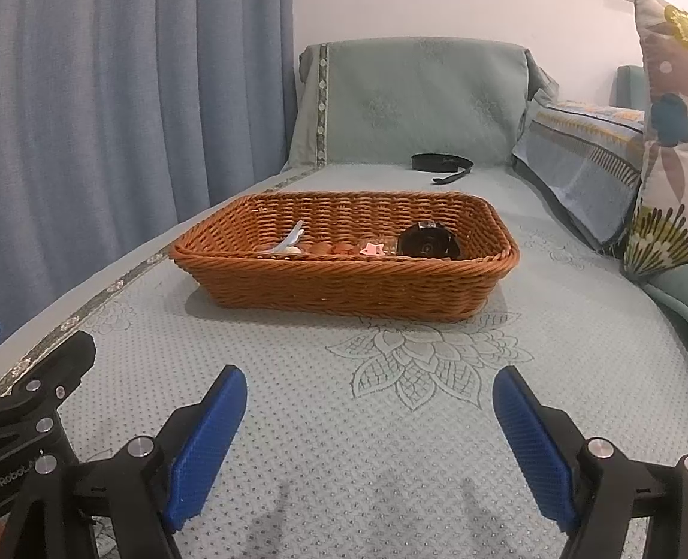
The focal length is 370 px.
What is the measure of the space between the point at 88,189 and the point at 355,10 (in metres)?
1.14

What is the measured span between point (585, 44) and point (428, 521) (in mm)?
1522

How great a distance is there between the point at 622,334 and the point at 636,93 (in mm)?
1215

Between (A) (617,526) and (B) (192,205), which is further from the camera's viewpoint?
(B) (192,205)

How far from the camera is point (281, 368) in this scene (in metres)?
0.25

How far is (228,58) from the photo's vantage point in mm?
813

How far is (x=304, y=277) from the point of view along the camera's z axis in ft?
0.91

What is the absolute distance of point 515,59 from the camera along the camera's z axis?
96.1 centimetres

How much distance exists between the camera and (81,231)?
0.53 m

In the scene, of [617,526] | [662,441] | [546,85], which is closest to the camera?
[617,526]

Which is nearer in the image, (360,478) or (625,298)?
(360,478)

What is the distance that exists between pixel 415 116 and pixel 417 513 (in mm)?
1138

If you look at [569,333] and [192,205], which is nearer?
[569,333]

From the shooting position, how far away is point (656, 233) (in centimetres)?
30.1

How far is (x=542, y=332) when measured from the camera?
266 millimetres

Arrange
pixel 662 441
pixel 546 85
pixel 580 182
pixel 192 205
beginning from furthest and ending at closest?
pixel 546 85, pixel 192 205, pixel 580 182, pixel 662 441

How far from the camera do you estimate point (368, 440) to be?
0.19 metres

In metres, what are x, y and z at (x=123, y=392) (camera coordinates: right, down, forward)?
(-0.164, 0.082, 0.228)

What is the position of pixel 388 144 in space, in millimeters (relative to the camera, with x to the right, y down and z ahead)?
(137, -429, 1115)

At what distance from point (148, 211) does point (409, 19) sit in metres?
1.09

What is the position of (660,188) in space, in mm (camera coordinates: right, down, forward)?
(348, -103, 289)

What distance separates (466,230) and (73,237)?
2.025 feet

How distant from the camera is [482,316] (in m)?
0.29
